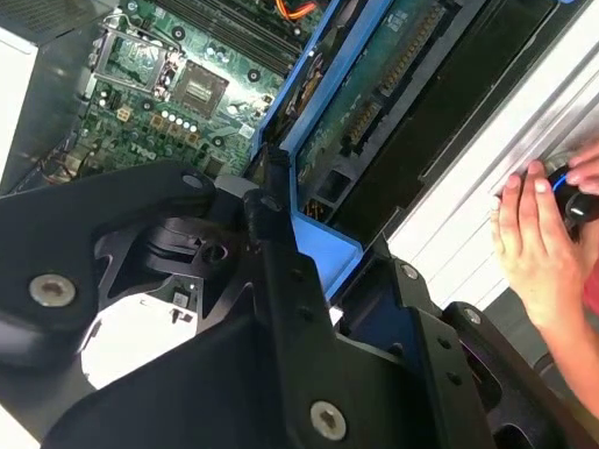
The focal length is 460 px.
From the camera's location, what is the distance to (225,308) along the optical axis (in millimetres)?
99

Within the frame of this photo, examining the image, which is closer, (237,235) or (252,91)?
(237,235)

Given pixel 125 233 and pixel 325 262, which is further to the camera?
pixel 325 262

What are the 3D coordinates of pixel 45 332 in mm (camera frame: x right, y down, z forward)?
(-34, 14, 60)

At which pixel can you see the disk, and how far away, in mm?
(379, 95), 119 mm

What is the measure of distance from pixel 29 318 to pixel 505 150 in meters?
0.514

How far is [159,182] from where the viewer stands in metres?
0.099

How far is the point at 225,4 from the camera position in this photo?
380 mm

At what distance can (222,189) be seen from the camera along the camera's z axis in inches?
4.59

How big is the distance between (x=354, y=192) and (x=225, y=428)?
0.261 feet

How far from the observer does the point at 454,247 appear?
0.563 m

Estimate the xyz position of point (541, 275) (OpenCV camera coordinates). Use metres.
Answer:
(0.269, 0.056, 0.519)

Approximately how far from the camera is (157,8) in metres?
0.387

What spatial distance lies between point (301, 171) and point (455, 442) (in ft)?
0.297

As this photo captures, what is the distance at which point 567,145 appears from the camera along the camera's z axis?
0.494 m

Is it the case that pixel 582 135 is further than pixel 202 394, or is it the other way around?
pixel 582 135

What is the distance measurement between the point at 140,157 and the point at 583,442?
44.3cm

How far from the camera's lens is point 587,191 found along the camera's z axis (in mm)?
459
